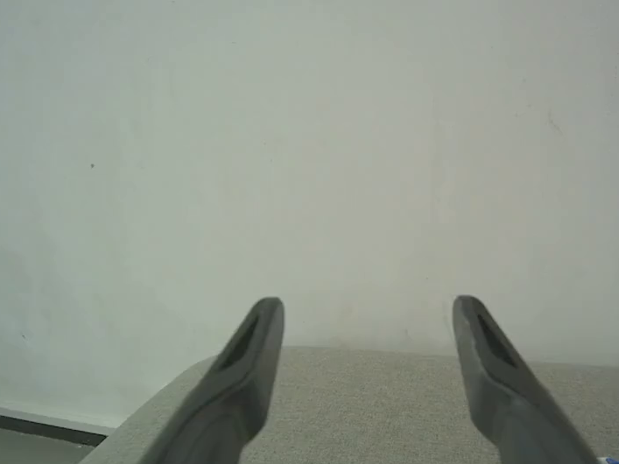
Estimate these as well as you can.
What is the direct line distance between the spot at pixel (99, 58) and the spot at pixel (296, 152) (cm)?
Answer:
28.9
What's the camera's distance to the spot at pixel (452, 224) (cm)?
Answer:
50.5
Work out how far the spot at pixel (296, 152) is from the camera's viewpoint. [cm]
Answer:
54.9
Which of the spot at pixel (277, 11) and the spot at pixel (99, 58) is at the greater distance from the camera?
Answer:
spot at pixel (99, 58)
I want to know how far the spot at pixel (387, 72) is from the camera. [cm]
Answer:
47.3
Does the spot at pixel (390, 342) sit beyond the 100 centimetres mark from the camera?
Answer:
No.
